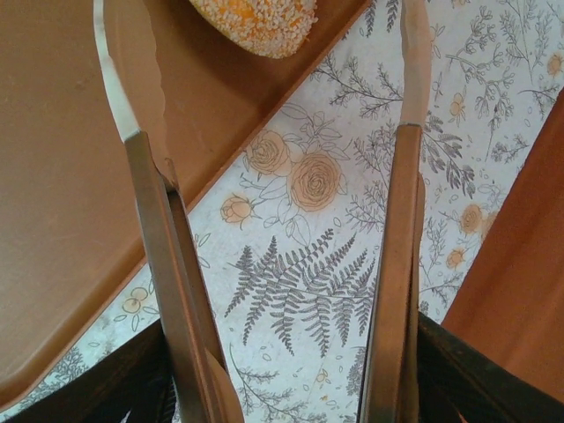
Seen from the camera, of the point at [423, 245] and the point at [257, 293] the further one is the point at [423, 245].
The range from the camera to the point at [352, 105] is 9.0 in.
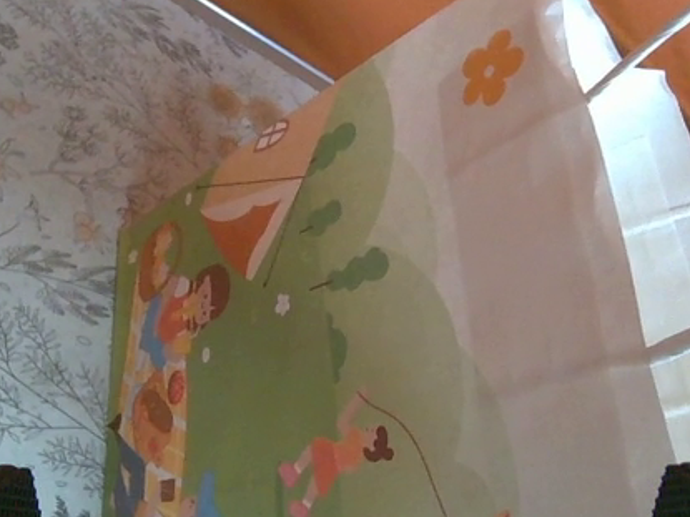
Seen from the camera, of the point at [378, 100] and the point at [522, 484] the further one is the point at [378, 100].
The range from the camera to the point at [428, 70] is 9.0 in.
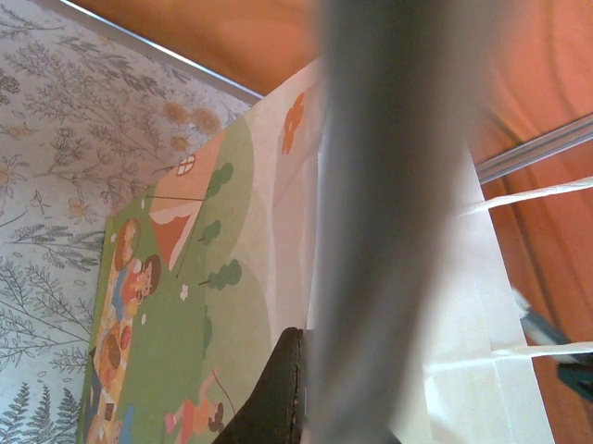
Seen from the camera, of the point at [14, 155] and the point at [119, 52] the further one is the point at [119, 52].
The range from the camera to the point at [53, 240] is 11.2 in.
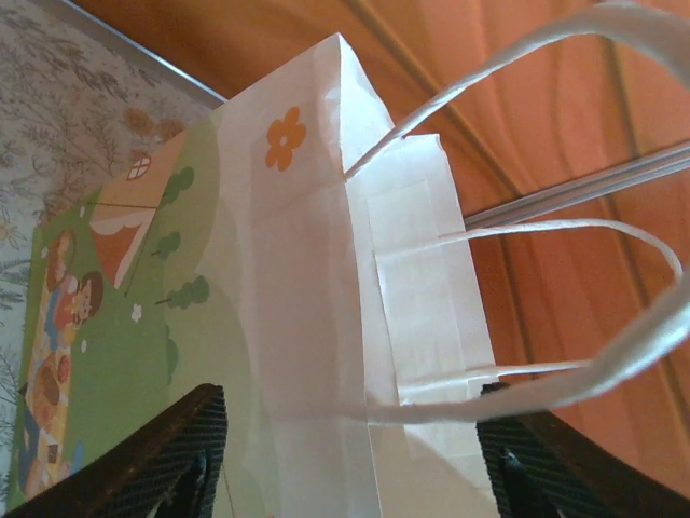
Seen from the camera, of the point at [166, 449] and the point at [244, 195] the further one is the point at [244, 195].
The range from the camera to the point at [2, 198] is 11.4 in.
